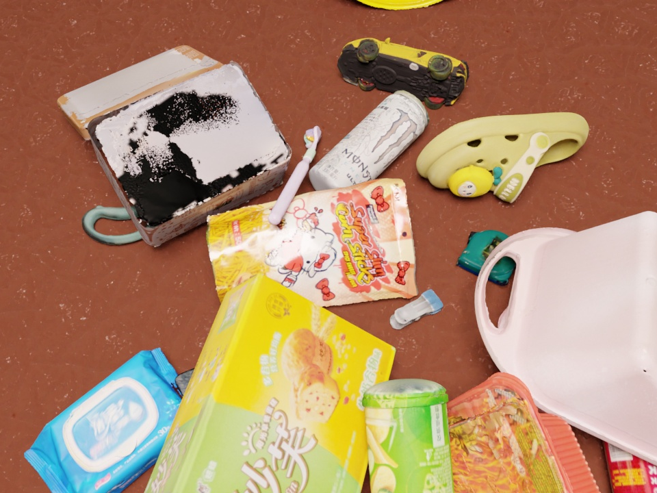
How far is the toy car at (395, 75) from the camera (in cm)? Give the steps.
Opposite edges: (340, 54), (464, 88)
True size parallel to the image plane ~ 15.2 cm
Apparent size = sqrt((464 - 340)**2 + (88 - 54)**2) = 129 px
Focal length ~ 630 px
Depth = focal length * true size / apparent size = 630 * 15.2 / 129 = 74.2 cm
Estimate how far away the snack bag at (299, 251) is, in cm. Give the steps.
Opposite edges: (208, 255), (413, 234)
True size parallel to the image plane ~ 21.4 cm
Apparent size = sqrt((413 - 208)**2 + (255 - 234)**2) = 206 px
Depth = focal length * true size / apparent size = 630 * 21.4 / 206 = 65.4 cm
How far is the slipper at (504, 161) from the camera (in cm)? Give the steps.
Opposite edges: (419, 154), (584, 144)
True size parallel to the image plane ~ 17.8 cm
Apparent size = sqrt((584 - 419)**2 + (154 - 144)**2) = 165 px
Depth = focal length * true size / apparent size = 630 * 17.8 / 165 = 68.0 cm
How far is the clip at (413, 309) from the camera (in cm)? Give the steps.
Opposite edges: (392, 326), (438, 297)
True size parallel to the image plane ~ 5.7 cm
Apparent size = sqrt((438 - 392)**2 + (326 - 297)**2) = 54 px
Depth = focal length * true size / apparent size = 630 * 5.7 / 54 = 66.5 cm
